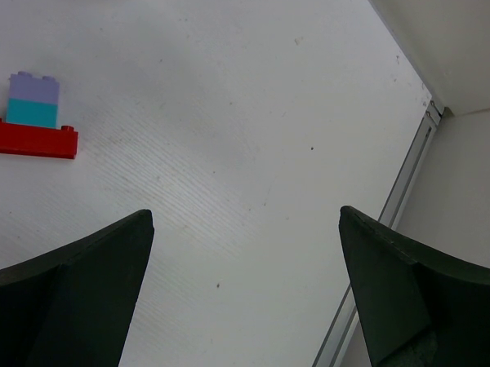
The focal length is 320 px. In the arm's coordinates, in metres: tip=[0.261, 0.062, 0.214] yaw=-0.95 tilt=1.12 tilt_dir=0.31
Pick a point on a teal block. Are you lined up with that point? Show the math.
Teal block: at (22, 112)
Where the gripper would land, going straight down: (147, 221)
Error right in the picture ≈ -0.104 m
Error up in the picture ≈ 0.082 m
Picture right, in the arm's axes = (cos(yaw), sin(yaw)) = (cos(-0.95), sin(-0.95)) = (0.582, -0.813)
Picture up, in the arm's axes = (-sin(yaw), cos(yaw)) = (0.813, 0.582)
Move = error right · picture right + error up · picture up = -0.104 · (0.582, -0.813) + 0.082 · (0.813, 0.582) = (0.006, 0.132) m
Goal = tip + move = (0.261, 0.062) + (0.006, 0.132) = (0.267, 0.194) m
Distance to move = √(0.006² + 0.132²) = 0.132 m
Lined up (within 0.02 m)? 0.132 ≥ 0.02, so no
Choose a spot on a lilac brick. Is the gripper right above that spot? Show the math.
Lilac brick: at (25, 87)
Where the gripper would land, going straight down: (147, 221)
Error right in the picture ≈ -0.104 m
Error up in the picture ≈ 0.101 m
Picture right, in the arm's axes = (cos(yaw), sin(yaw)) = (cos(-0.95), sin(-0.95)) = (0.582, -0.813)
Picture up, in the arm's axes = (-sin(yaw), cos(yaw)) = (0.813, 0.582)
Move = error right · picture right + error up · picture up = -0.104 · (0.582, -0.813) + 0.101 · (0.813, 0.582) = (0.022, 0.143) m
Goal = tip + move = (0.261, 0.062) + (0.022, 0.143) = (0.283, 0.205) m
Distance to move = √(0.022² + 0.143²) = 0.145 m
Lined up (within 0.02 m)? 0.145 ≥ 0.02, so no
